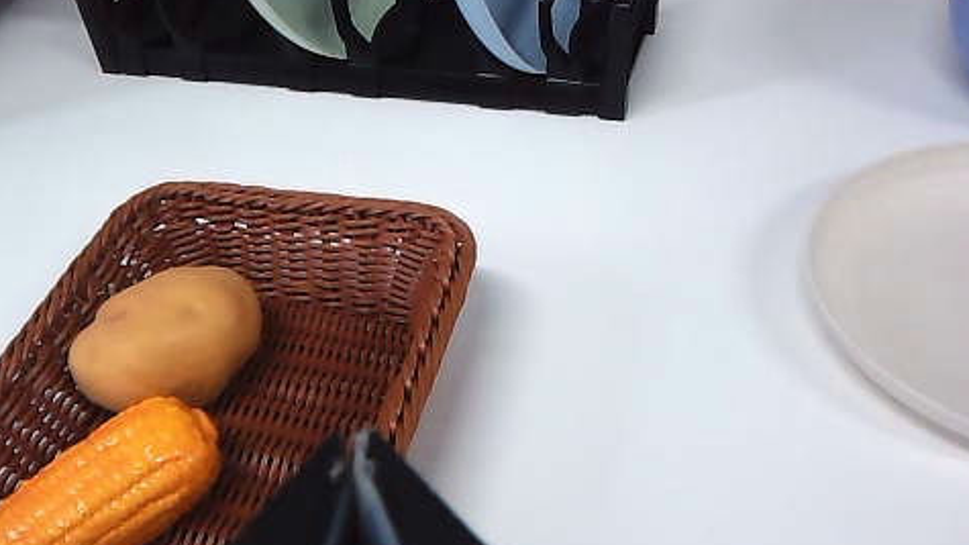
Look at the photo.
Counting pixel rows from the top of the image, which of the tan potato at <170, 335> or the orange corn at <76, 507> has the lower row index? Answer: the tan potato
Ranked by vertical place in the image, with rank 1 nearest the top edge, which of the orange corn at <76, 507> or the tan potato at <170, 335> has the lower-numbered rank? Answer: the tan potato
